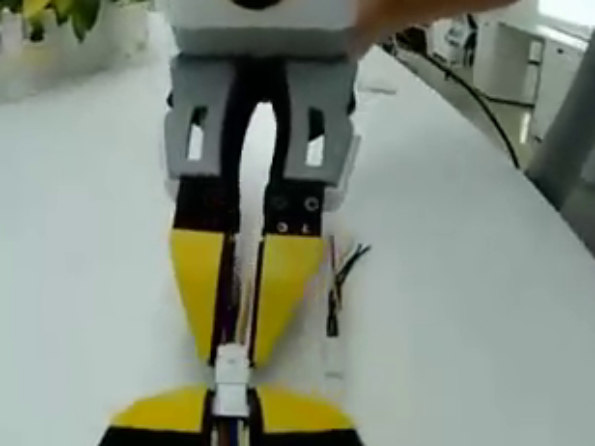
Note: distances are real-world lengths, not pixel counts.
**Question:** how far apart pixel (37, 427) and pixel (389, 352)
**Answer:** ~15.3 cm.

**Question:** From where this photo was taken, how far away is pixel (402, 280)?
**Answer:** ~21.5 cm.

**Question:** How far does pixel (192, 31) lie from the point of view of this shot?
**Answer:** ~15.0 cm.

**Question:** which one is more distant pixel (66, 93) or pixel (472, 410)
**Answer:** Pixel (66, 93).

**Question:** Pixel (192, 31) and pixel (66, 93): distance?
**Answer:** ~46.9 cm.

**Question:** Distance of pixel (37, 427) from the lens?
**Answer:** ~12.4 cm.

**Question:** what is distance of pixel (226, 134) to the camera
**Answer:** ~16.6 cm.

